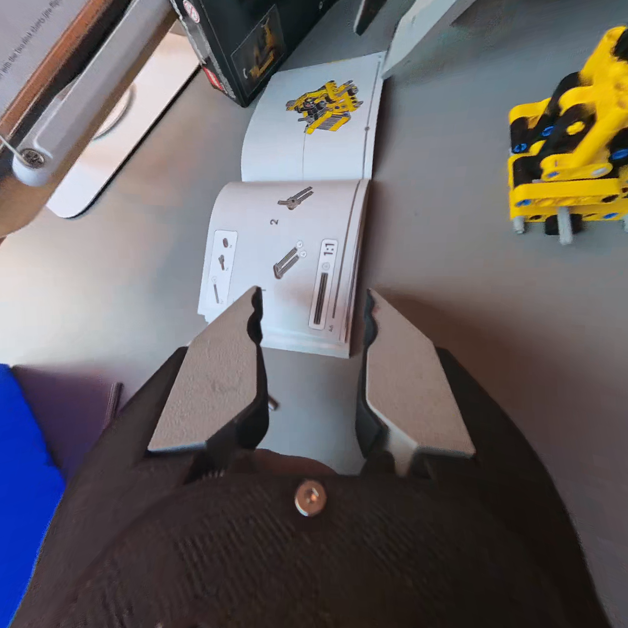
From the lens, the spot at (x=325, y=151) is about 185 millimetres away.
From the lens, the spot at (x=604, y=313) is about 130 millimetres away.
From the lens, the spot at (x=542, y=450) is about 123 millimetres away.
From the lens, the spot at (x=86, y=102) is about 172 millimetres away.
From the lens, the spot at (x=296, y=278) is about 164 millimetres away.
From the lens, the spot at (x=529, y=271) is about 143 millimetres away.
